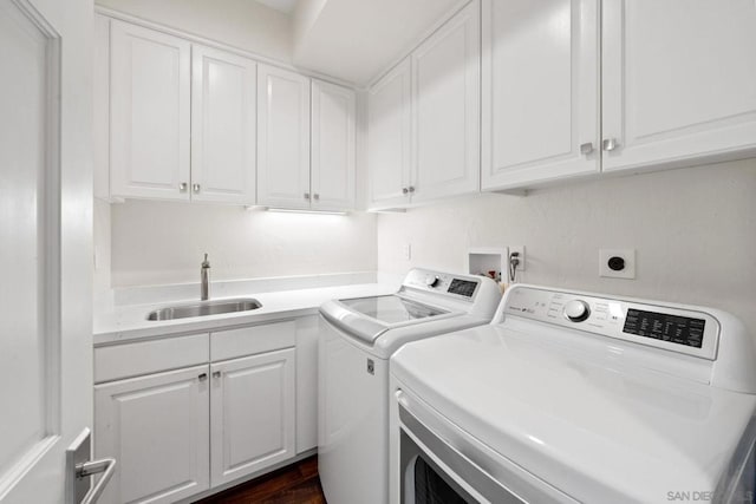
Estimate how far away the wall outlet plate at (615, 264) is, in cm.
119.2
